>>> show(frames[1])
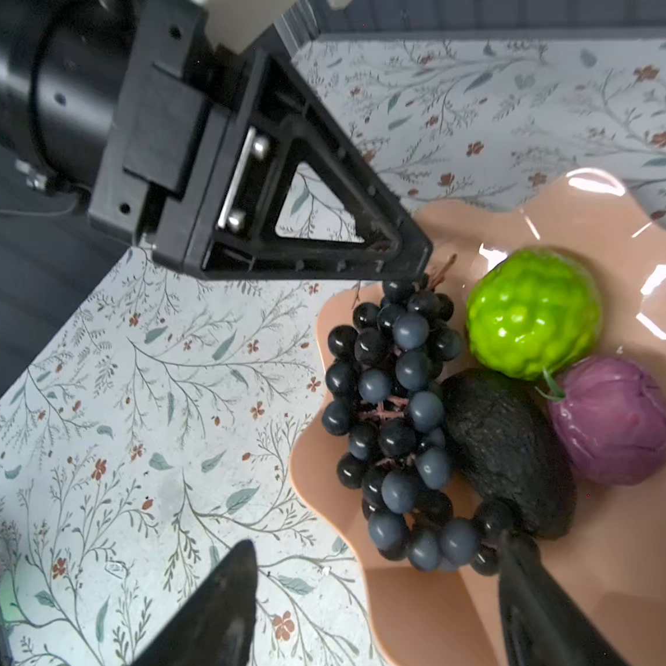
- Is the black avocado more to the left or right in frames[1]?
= right
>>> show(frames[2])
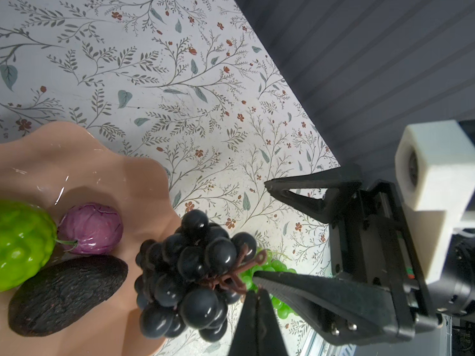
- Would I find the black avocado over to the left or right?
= left
